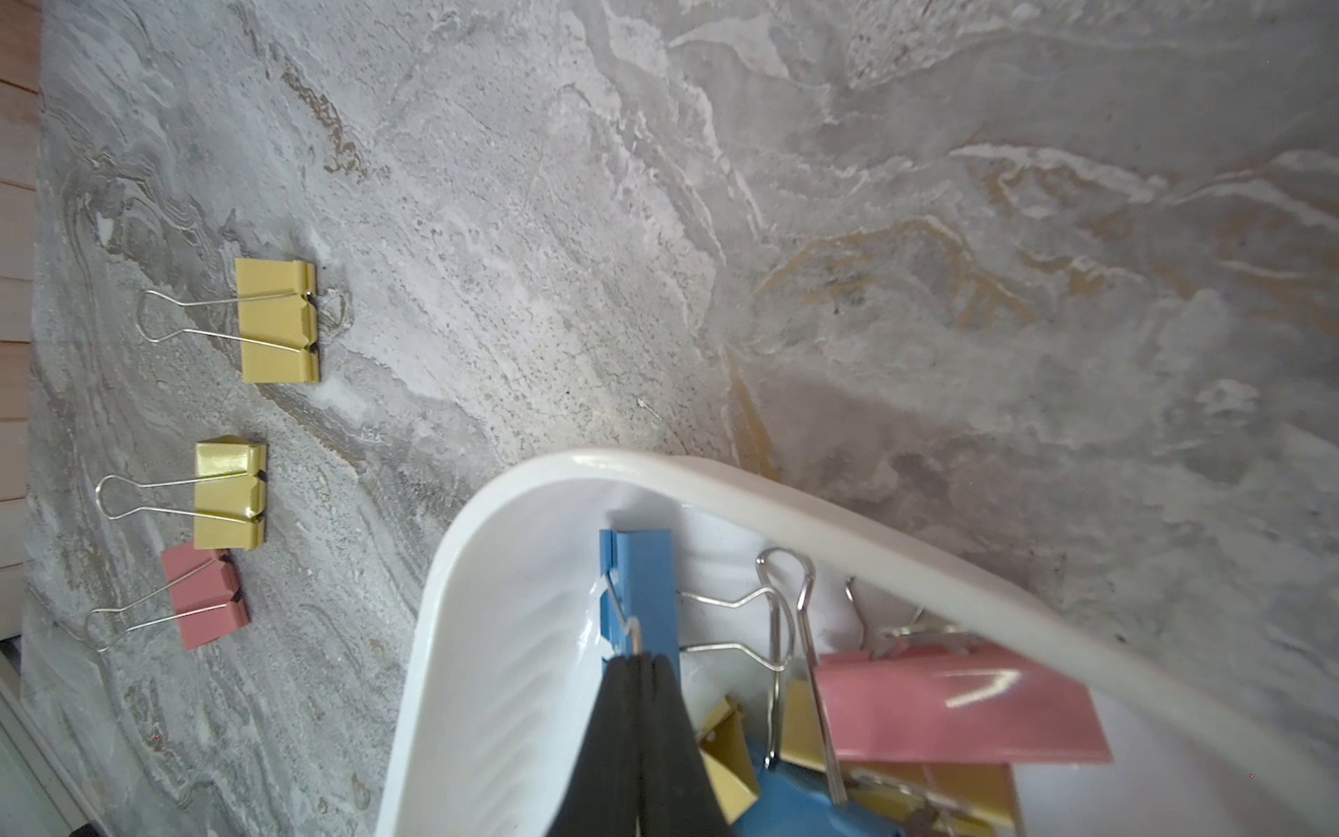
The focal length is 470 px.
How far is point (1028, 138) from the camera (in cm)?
10.9
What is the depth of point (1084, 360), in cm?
10.7
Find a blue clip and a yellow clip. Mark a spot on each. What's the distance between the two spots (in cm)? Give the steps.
Blue clip: pixel (634, 553), depth ≈ 13.1 cm
Yellow clip: pixel (230, 498), depth ≈ 22.3 cm
Difference across the image ≈ 19.4 cm
Depth difference = 22.3 - 13.1 = 9.2 cm
Distance = √(difference across the image² + depth difference²) = √(19.4² + 9.2²) = 21.5 cm
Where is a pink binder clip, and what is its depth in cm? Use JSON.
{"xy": [927, 704], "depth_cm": 10.1}
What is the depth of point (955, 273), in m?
0.12
